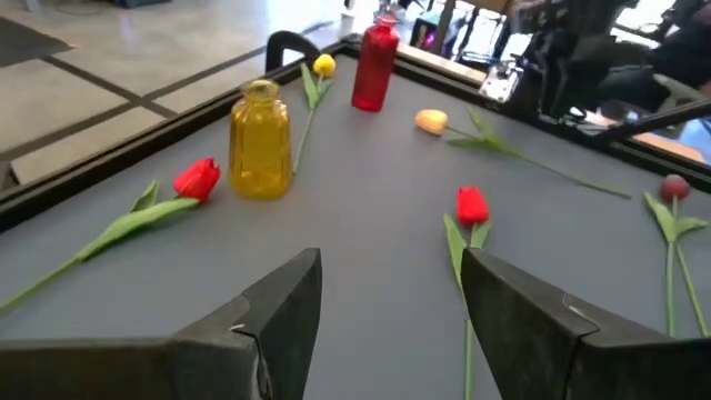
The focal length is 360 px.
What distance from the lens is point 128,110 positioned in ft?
6.03

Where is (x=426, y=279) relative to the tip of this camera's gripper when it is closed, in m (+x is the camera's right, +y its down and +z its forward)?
(0.053, 0.052, 0.229)

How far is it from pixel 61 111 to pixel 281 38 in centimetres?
171.7

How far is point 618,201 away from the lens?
1.677 ft

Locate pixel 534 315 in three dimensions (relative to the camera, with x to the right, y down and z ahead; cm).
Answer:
(3.4, 2.1, 6.8)

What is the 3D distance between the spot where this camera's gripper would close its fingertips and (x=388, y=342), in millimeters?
196

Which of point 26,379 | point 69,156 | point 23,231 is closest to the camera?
point 26,379

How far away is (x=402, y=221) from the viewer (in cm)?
39.0

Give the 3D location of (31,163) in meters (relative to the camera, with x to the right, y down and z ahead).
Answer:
(-1.337, -0.162, 1.453)

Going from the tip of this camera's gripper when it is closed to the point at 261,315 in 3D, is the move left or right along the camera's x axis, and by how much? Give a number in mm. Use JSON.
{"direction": "left", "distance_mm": 28}

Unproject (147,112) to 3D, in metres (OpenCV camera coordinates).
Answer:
(-1.101, -0.471, 1.853)

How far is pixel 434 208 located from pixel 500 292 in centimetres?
34.2

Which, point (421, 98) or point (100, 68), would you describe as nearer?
point (421, 98)

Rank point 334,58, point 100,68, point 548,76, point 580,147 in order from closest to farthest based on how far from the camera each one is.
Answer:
point 548,76
point 580,147
point 334,58
point 100,68

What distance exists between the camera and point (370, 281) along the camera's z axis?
1.062 ft

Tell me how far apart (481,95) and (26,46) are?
8.933 ft

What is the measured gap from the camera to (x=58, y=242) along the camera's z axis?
0.29 meters

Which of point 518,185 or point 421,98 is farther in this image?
point 421,98

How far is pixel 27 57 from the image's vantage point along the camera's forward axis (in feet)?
6.65

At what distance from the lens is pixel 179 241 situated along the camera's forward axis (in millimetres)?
316

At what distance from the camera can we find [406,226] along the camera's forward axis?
1.269 ft

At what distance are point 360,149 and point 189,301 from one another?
28.5 cm

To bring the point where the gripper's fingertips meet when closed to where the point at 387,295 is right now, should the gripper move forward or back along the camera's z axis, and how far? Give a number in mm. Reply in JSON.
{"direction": "forward", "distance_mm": 207}

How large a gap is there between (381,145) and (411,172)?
0.218 ft

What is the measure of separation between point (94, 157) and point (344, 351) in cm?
30.1

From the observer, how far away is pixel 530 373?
0.233 ft

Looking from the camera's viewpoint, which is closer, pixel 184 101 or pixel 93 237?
pixel 93 237
